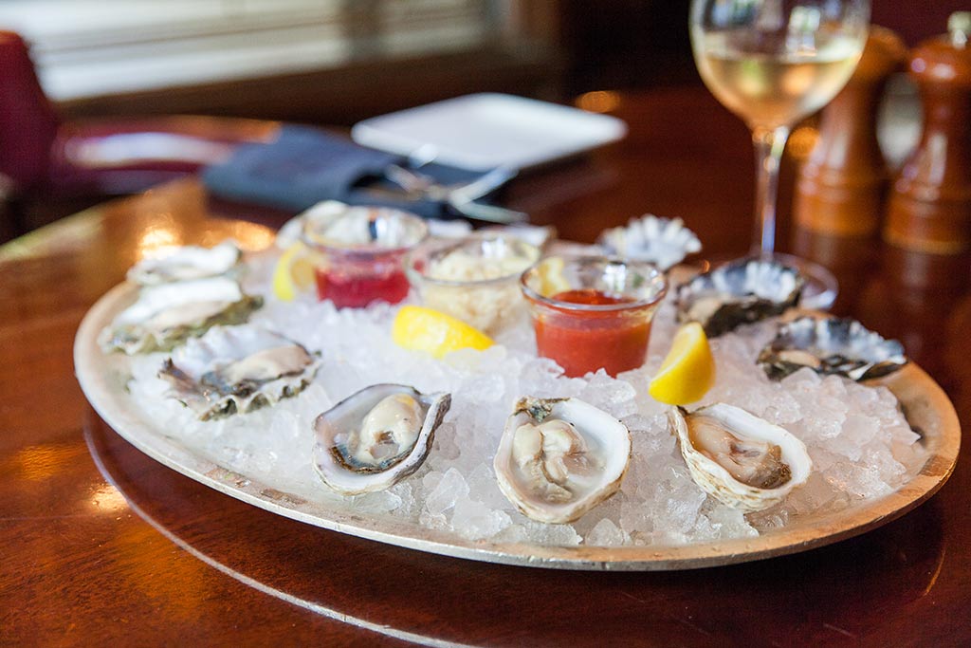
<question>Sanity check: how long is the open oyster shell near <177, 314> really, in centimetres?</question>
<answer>8.9 cm</answer>
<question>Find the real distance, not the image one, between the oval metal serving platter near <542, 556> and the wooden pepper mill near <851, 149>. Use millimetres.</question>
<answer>469 mm</answer>
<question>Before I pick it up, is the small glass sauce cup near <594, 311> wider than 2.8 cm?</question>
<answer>Yes</answer>
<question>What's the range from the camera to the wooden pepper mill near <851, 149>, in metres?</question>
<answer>0.960 m</answer>
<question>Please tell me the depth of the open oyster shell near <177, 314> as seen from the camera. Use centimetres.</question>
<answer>78.0 cm</answer>
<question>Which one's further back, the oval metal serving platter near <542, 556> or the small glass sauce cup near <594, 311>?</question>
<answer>The small glass sauce cup</answer>
